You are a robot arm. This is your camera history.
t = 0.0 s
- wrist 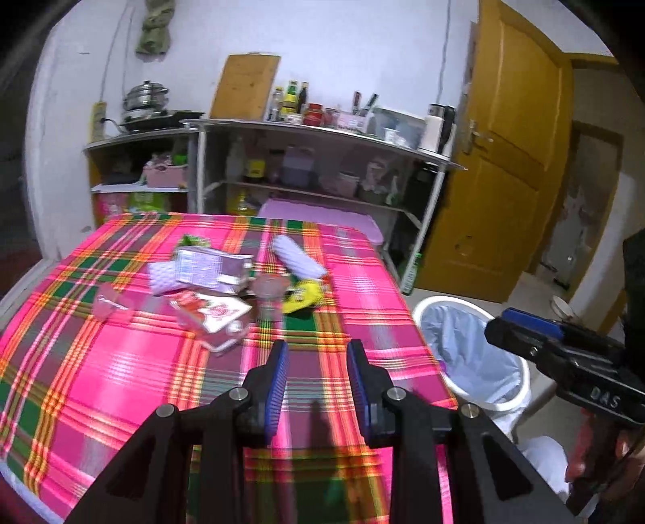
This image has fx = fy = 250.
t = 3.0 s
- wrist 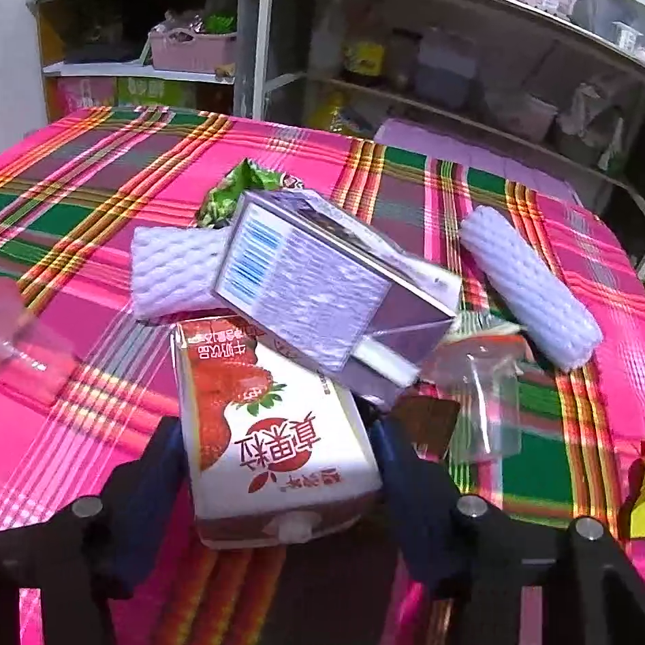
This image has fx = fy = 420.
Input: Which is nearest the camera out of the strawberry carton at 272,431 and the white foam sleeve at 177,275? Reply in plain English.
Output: Of the white foam sleeve at 177,275 and the strawberry carton at 272,431, the one nearer the lens is the strawberry carton.
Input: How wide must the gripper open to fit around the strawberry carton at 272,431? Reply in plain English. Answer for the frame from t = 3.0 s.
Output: Side to side, the width of the strawberry carton at 272,431 is about 49mm.
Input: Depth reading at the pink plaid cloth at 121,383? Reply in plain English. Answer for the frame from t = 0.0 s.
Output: The camera sees the pink plaid cloth at 121,383 at a depth of 158mm.
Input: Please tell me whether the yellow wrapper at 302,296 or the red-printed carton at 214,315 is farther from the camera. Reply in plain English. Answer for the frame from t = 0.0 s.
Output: Looking at the yellow wrapper at 302,296 and the red-printed carton at 214,315, the one further back is the yellow wrapper.
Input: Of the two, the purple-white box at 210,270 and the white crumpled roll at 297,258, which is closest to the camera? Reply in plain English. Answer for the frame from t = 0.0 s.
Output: Measured from the camera, the closer of the purple-white box at 210,270 and the white crumpled roll at 297,258 is the purple-white box.
